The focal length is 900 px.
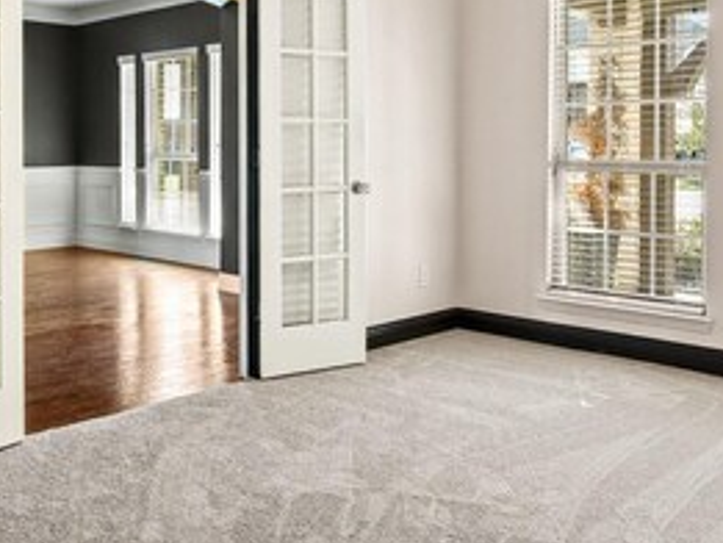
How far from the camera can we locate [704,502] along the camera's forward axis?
10.4ft

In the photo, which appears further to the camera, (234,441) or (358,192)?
(358,192)

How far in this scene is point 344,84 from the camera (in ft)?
15.6

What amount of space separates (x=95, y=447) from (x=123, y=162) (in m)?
6.48

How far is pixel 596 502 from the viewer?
314 cm

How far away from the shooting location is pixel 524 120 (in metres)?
5.42

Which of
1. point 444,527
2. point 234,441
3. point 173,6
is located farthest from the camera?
point 173,6

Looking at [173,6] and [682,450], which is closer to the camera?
[682,450]

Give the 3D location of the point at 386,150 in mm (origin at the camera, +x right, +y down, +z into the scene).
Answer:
(136, -719, 5245)

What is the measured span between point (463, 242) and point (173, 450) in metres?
2.79

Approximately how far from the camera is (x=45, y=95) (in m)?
9.75

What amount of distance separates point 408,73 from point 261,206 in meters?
1.44

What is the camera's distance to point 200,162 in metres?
8.65

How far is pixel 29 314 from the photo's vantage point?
620 centimetres

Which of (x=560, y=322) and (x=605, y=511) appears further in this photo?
(x=560, y=322)

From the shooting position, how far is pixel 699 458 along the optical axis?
11.8ft

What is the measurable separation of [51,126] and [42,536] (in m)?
7.92

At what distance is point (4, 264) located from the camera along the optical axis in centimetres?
332

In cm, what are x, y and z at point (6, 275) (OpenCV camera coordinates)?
(-135, 1, 333)

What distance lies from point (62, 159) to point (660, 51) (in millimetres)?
7153

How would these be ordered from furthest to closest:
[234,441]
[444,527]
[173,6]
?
[173,6]
[234,441]
[444,527]

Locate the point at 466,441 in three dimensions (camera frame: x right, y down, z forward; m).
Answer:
(0.41, 0.66, 3.71)

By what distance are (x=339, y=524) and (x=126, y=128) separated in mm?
7398
